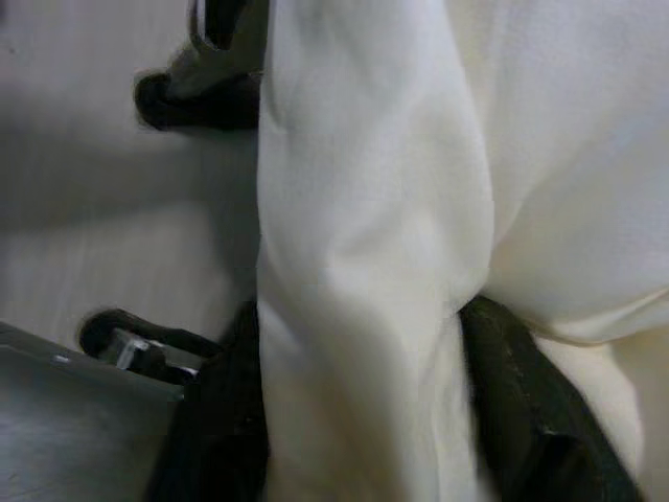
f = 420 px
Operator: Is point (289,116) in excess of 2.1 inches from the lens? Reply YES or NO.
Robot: YES
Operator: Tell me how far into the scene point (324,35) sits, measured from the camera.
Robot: approx. 2.7 inches
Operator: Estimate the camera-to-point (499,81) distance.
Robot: approx. 2.8 inches
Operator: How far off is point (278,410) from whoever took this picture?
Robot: approx. 2.8 inches
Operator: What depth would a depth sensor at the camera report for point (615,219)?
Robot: approx. 3.0 inches
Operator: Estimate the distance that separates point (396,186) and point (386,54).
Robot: approx. 0.8 inches
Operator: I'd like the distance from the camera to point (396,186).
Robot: approx. 2.5 inches
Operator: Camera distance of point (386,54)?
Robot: approx. 2.6 inches
